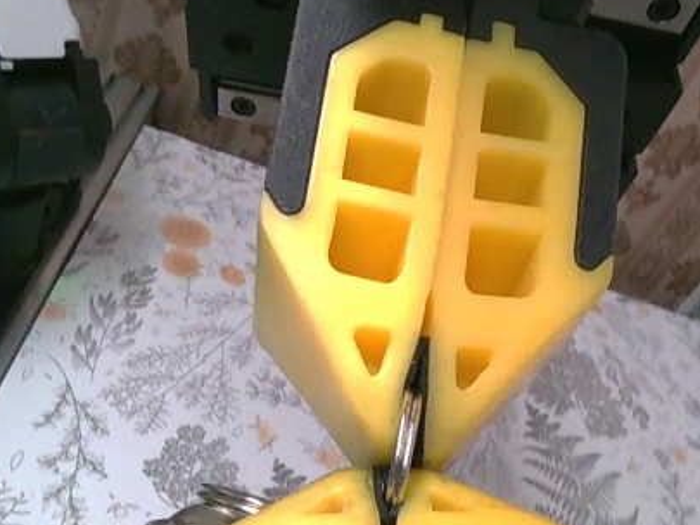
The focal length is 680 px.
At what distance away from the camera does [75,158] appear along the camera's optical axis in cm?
37.3

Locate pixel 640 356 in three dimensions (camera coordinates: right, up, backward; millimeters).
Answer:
(294, -95, -673)

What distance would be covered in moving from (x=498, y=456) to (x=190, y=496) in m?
0.23

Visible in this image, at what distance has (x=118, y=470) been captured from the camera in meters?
0.36

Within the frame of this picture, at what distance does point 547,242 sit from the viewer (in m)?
0.09

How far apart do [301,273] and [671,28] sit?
0.09 metres

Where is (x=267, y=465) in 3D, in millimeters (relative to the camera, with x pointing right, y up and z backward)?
(-49, -119, -401)

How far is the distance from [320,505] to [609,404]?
56.3 centimetres

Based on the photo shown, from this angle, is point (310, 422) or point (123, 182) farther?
point (123, 182)

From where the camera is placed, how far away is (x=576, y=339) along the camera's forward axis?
650 mm

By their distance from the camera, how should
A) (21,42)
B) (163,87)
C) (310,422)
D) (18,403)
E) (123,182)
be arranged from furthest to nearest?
(163,87) > (123,182) > (310,422) > (18,403) > (21,42)

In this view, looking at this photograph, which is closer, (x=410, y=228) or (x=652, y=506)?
(x=410, y=228)

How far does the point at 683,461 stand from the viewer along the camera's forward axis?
0.57 metres

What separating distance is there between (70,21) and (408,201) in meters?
0.33

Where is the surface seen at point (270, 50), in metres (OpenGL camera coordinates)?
(-0.016, 0.043, -0.136)

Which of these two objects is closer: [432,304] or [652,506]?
[432,304]

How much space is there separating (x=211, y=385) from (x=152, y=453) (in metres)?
0.06

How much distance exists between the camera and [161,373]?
0.42 meters

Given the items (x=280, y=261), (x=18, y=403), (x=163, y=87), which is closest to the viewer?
(x=280, y=261)

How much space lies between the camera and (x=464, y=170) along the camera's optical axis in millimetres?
96

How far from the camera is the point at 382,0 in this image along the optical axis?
103 mm

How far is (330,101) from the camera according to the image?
9.6 centimetres

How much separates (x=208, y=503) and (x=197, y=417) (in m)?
0.07
